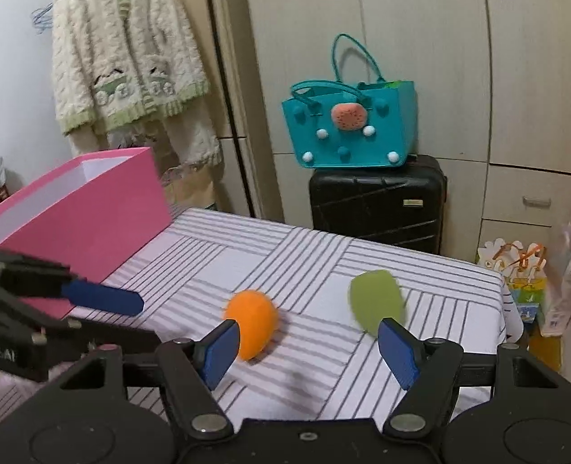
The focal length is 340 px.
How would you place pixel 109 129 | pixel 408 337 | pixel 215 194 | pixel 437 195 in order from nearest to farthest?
pixel 408 337 < pixel 437 195 < pixel 109 129 < pixel 215 194

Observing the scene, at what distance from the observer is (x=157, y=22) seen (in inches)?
36.39

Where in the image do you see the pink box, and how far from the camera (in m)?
(73, 213), 0.297 m

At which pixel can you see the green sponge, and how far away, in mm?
[376, 301], 214 mm

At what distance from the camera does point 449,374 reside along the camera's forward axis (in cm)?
7.3

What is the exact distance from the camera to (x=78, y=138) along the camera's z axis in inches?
34.77

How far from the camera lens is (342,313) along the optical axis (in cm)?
24.8

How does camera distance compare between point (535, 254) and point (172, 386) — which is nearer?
point (172, 386)

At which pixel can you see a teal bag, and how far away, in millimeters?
(348, 122), 731 millimeters

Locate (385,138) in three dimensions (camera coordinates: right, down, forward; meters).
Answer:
(0.231, -0.220, 0.740)

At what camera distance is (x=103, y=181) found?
326mm

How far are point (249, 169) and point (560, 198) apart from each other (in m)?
1.116

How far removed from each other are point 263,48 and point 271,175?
57.6 cm

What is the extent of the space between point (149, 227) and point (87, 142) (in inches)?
29.41

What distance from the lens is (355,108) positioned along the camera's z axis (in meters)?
0.709

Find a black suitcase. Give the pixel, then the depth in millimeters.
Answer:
[377,202], 789 millimeters

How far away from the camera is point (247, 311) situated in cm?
21.9

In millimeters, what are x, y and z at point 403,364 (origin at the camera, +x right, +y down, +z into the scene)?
(42, 48, 109)

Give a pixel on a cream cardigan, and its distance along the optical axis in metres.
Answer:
[128, 68], 0.886 metres

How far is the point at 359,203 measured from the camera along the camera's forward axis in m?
0.810

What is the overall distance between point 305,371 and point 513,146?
2.931 ft

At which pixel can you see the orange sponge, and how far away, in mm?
[252,316], 217 mm

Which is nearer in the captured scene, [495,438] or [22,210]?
[495,438]
